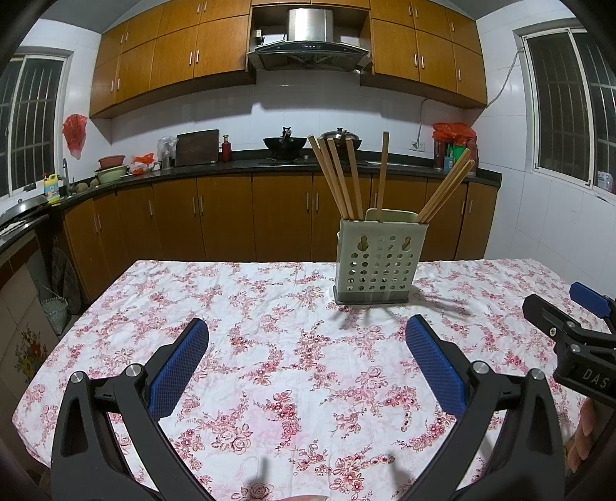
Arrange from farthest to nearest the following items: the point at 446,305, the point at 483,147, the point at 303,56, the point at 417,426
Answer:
the point at 483,147, the point at 303,56, the point at 446,305, the point at 417,426

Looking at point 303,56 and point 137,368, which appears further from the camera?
point 303,56

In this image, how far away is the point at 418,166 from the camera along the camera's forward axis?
6.200 feet

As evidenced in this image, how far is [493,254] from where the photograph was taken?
157.9 centimetres

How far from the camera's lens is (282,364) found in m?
0.264

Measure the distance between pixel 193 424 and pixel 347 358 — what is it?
0.198m

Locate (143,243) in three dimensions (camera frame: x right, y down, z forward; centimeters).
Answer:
(-127.6, -5.5, 153.9)

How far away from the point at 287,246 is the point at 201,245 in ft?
2.043

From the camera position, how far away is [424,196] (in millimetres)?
1487

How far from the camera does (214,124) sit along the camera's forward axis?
5.705ft

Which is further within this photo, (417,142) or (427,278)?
(417,142)

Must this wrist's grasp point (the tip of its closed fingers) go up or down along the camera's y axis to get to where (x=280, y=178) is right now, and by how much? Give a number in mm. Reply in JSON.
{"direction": "up", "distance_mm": 477}

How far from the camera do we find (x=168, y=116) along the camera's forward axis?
5.452 feet

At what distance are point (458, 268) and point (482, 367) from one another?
1.742 ft

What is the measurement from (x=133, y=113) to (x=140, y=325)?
246.7cm

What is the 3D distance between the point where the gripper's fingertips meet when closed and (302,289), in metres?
0.290

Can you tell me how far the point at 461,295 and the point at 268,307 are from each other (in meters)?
0.368

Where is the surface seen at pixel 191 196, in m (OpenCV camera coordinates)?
(-0.772, -0.360, 1.425)

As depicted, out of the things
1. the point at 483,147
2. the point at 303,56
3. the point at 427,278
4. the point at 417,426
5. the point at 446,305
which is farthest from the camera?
the point at 483,147

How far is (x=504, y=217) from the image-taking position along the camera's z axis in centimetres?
141.4

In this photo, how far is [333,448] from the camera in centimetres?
16.3

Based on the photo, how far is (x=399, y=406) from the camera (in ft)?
0.665

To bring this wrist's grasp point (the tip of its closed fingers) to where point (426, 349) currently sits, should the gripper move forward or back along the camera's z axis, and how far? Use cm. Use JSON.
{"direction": "back", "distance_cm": 4.2}

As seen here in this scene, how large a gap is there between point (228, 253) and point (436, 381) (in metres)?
1.649

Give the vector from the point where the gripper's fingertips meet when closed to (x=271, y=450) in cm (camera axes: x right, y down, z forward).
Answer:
(-3.3, 15.0, 2.9)

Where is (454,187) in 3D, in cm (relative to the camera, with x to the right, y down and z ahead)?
(20.5, -8.8, 27.7)
